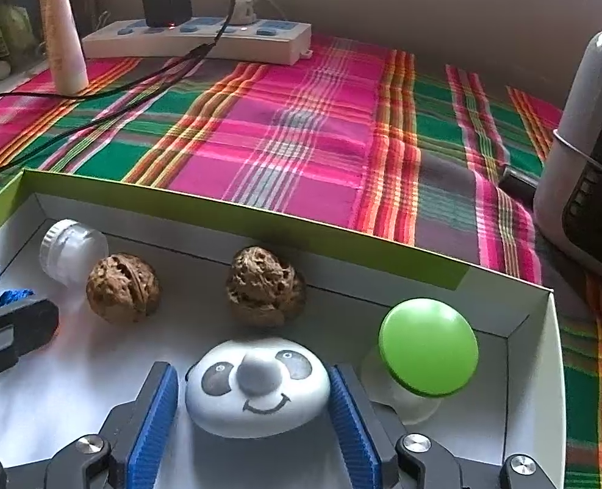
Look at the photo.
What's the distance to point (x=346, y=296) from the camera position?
about 14.9 cm
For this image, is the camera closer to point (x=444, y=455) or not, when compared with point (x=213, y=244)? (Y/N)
Y
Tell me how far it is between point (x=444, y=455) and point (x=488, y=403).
about 6.6 cm
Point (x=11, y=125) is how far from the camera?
about 24.4 cm
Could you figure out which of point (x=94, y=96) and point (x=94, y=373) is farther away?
point (x=94, y=96)
